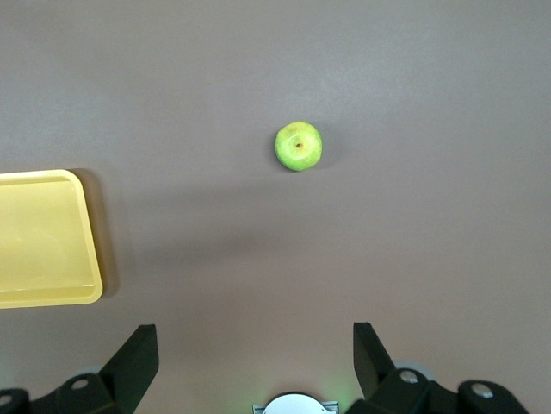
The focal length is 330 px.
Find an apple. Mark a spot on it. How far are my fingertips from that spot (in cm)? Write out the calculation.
Where the fingertips would meet: pixel (255, 329), depth ≈ 16.4 cm
Apple: pixel (299, 144), depth ≈ 52.9 cm
Forward = object depth - fingertip depth = 52.9 - 16.4 = 36.5 cm
Right of the fingertips ≈ 4.5 cm
Down from the fingertips ≈ -16.1 cm
Straight-line distance = √(forward² + right² + down²) = √(36.5² + 4.5² + (-16.1)²) = 40.1 cm
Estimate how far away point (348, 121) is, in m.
0.580
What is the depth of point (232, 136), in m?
0.594
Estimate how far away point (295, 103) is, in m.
0.577
